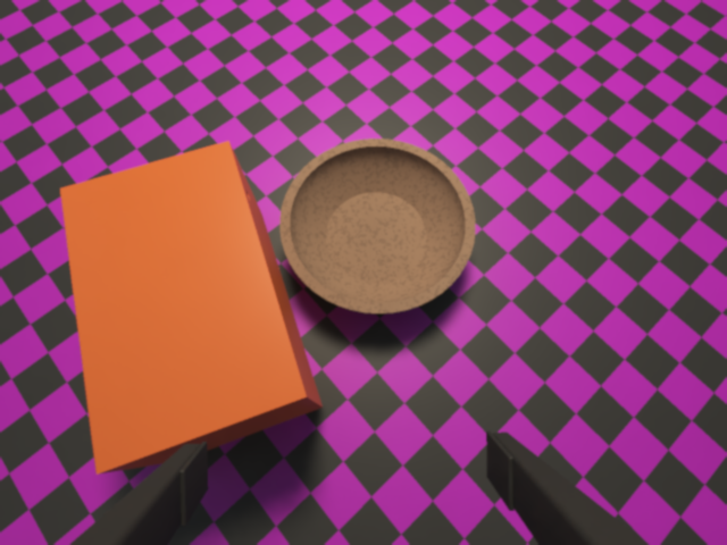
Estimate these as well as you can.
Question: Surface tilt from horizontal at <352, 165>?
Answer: ~52 degrees

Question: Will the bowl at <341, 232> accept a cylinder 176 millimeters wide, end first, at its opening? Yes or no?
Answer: no

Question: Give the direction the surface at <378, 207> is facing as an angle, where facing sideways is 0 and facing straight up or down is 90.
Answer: ~90 degrees

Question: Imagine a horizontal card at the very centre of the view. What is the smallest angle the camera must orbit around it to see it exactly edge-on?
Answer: ~69 degrees

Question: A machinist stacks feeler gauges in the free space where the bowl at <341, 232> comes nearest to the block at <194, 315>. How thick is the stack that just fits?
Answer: ~6 millimeters

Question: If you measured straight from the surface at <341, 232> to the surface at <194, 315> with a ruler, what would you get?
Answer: ~98 millimeters

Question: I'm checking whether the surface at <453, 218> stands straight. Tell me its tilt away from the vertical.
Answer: ~36 degrees

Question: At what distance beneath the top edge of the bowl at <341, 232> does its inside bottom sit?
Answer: ~20 millimeters

